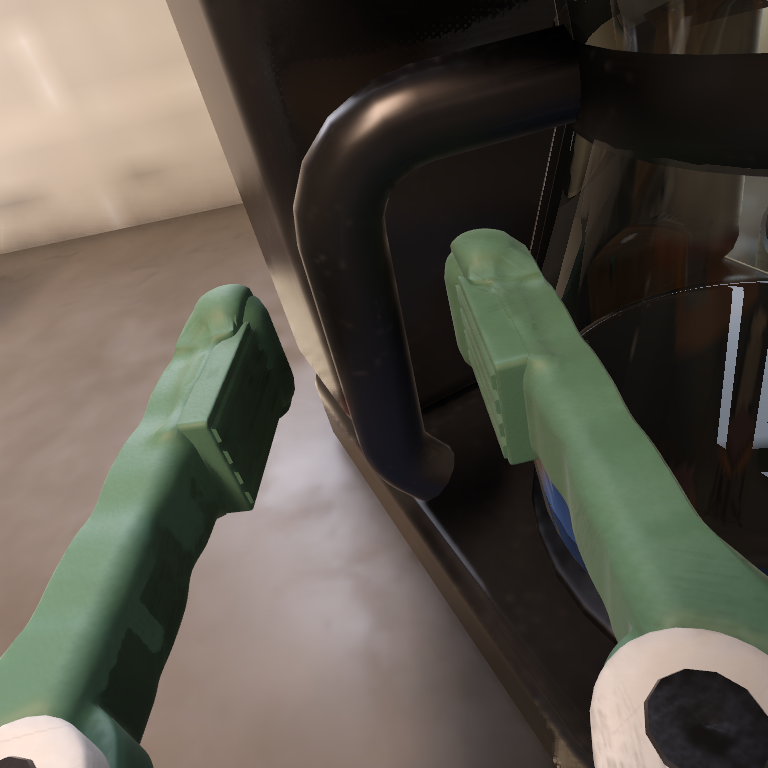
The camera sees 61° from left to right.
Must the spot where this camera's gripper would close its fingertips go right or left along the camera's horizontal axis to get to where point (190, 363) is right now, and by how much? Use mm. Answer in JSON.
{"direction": "left", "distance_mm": 31}

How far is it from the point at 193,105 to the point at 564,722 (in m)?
0.527

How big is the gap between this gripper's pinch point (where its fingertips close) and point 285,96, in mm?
68

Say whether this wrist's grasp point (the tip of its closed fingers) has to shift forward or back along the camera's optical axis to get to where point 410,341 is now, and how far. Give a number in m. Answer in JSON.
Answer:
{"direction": "forward", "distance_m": 0.079}

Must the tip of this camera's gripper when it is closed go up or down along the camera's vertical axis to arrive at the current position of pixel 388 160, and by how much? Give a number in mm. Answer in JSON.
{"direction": "up", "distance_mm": 26}

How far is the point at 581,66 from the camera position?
4.10 inches

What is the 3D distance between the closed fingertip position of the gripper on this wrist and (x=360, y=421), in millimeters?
25

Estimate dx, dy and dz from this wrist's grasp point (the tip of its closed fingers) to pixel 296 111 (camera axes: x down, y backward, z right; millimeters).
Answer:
(-57, -29, -18)

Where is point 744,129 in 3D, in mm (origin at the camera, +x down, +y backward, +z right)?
(-34, -86, 48)

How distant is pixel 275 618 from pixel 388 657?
0.148 ft

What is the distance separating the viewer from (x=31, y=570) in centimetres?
27.4

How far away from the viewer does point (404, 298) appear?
20.5 cm

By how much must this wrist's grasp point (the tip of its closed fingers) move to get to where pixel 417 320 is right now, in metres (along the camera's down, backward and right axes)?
(-0.008, -0.076, 0.015)

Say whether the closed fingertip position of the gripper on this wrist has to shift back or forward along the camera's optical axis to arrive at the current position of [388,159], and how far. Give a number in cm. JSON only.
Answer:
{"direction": "back", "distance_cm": 2.4}

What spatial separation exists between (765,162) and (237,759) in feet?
0.656

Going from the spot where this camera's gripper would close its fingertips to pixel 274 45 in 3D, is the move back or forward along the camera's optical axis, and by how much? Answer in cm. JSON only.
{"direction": "forward", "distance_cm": 2.0}

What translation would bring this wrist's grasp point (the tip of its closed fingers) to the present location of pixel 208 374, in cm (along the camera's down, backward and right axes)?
(1.1, 2.2, -2.7)

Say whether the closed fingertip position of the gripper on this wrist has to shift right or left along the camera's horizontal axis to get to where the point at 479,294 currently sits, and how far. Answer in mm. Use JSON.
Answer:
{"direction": "right", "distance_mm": 21}

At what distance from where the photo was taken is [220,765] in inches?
7.55

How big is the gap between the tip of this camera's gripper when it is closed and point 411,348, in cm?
8.2
